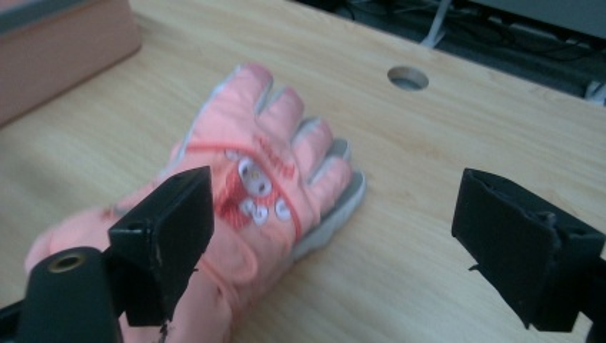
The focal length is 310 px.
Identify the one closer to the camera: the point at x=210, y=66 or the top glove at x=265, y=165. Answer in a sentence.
The closer one is the top glove at x=265, y=165.
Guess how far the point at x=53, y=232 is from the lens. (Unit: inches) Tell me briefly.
Somewhere near 5.3 in.
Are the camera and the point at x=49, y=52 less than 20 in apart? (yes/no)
yes
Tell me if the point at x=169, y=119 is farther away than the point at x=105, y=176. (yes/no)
yes
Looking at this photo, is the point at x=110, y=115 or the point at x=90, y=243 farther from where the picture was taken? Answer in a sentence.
That would be the point at x=110, y=115.
